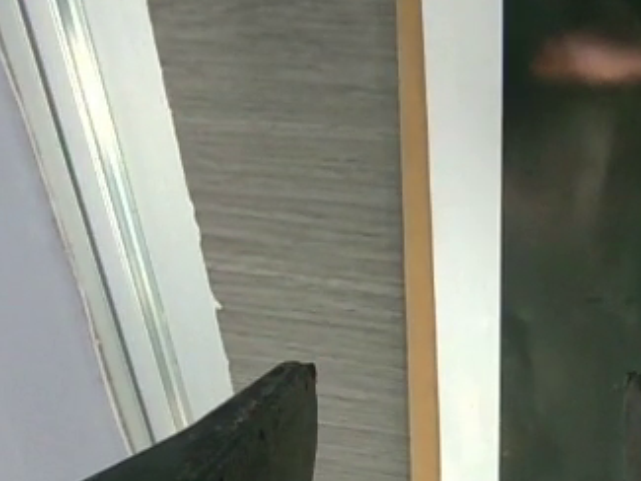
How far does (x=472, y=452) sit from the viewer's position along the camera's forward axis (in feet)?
0.777

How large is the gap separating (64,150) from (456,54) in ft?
0.503

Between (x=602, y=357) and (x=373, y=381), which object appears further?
(x=373, y=381)

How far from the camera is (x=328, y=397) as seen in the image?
251 mm

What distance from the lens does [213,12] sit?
0.204 meters

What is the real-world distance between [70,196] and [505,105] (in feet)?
0.554

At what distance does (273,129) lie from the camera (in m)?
0.213

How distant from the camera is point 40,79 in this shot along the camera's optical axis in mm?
280

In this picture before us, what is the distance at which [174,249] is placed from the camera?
26.0cm

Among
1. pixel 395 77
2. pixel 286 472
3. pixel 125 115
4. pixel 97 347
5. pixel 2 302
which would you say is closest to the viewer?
pixel 286 472

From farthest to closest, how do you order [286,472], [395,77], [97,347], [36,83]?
[97,347] > [36,83] > [395,77] > [286,472]

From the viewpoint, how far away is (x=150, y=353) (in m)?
0.304

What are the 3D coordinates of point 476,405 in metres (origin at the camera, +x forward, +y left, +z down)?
(0.228, -0.043, 0.045)

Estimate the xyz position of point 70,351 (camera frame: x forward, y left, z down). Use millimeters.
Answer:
(339, 91, 42)

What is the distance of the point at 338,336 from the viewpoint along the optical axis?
23.8 centimetres

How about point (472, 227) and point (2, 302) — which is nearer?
point (472, 227)

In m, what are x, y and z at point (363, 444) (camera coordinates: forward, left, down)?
(0.256, -0.014, 0.061)

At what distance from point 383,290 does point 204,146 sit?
0.190ft

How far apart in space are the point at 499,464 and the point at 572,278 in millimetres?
68

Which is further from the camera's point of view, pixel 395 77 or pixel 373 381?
pixel 373 381

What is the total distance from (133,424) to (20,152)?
11.3 centimetres

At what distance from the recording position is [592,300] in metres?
0.196

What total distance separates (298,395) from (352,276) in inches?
3.71
